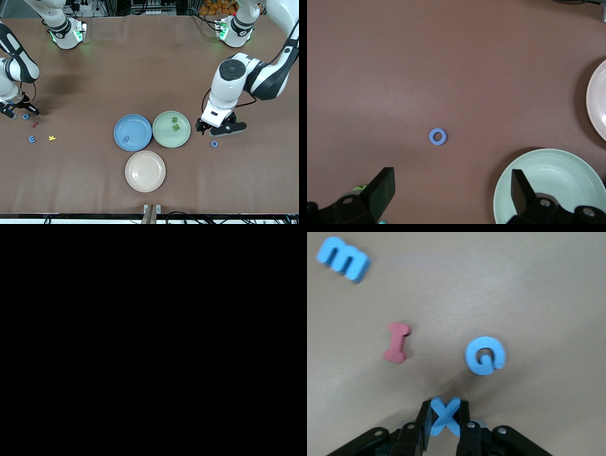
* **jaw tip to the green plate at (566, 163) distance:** 28.0 centimeters
